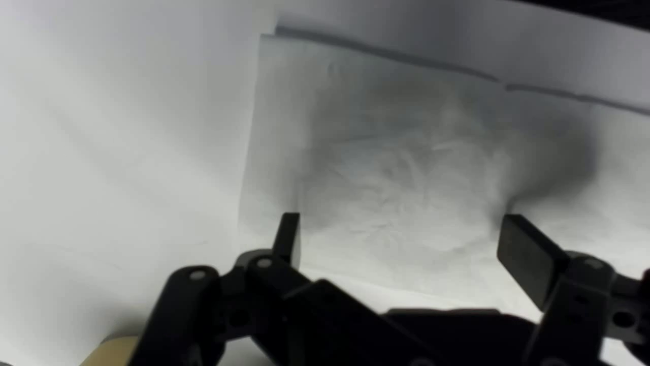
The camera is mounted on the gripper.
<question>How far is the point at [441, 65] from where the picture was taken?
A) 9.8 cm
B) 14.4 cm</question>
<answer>B</answer>
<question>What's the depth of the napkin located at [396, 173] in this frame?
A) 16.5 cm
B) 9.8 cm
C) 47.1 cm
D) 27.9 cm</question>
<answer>A</answer>
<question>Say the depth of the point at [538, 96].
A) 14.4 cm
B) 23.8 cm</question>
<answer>A</answer>
